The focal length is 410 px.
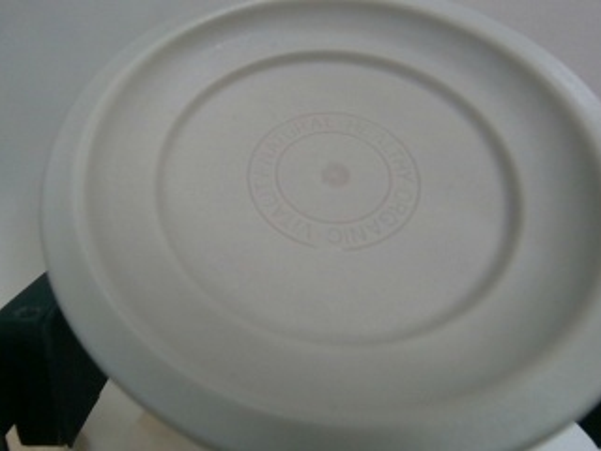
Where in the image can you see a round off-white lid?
(348, 202)

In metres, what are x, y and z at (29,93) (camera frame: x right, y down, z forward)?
(-0.065, -0.032, 0.094)

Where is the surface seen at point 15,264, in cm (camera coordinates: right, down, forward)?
(-8.0, 1.1, 10.9)

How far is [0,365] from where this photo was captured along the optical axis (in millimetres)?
67

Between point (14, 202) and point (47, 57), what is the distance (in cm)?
3.9

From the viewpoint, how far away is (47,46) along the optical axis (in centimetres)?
9.2

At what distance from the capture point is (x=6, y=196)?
0.101 meters

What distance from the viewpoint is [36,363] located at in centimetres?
6.7

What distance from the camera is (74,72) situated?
0.101 meters

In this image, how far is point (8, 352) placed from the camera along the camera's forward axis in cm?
6.7

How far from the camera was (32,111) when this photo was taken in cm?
9.7

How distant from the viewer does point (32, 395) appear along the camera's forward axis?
2.71 inches
